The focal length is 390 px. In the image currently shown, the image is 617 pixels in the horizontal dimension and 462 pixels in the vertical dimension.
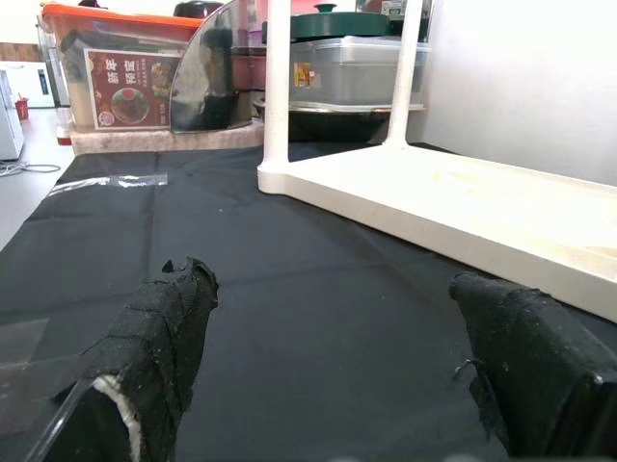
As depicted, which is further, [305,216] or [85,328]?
[305,216]

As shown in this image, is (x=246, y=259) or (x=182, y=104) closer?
(x=246, y=259)

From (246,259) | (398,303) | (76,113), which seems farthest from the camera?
(76,113)

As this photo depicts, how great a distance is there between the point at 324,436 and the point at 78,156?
728 millimetres

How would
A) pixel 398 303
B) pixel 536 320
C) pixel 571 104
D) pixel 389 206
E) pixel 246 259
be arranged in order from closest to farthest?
1. pixel 536 320
2. pixel 398 303
3. pixel 246 259
4. pixel 389 206
5. pixel 571 104

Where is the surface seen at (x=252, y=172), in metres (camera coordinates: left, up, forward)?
(0.104, 0.100, 0.677)

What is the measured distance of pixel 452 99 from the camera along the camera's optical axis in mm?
884

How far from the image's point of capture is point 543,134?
728 millimetres

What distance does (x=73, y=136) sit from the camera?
910 mm

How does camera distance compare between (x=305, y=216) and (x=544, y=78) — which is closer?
(x=305, y=216)

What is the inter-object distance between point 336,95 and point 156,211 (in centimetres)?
50.4

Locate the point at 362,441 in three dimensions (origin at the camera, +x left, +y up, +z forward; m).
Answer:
(-0.026, -0.113, 0.211)

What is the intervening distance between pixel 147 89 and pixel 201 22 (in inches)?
8.55

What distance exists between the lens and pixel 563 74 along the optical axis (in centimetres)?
68.4

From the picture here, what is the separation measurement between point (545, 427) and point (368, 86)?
86.5 cm

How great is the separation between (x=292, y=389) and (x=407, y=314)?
0.402 feet

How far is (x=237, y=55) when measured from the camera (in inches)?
43.43

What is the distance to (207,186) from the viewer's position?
598 millimetres

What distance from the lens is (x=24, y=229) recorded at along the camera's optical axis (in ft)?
1.426

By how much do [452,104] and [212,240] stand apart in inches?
27.12

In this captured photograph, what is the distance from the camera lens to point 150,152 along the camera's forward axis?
780 mm

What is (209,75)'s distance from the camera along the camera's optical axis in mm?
1031

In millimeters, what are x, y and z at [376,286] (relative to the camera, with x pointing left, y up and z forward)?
(-58, -51, 360)
